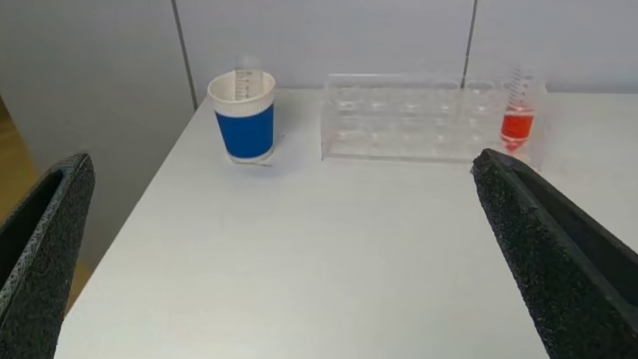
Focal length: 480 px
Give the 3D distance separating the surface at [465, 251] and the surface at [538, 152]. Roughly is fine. 0.17 metres.
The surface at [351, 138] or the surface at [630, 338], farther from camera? The surface at [351, 138].
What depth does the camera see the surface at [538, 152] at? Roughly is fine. 0.56 metres.
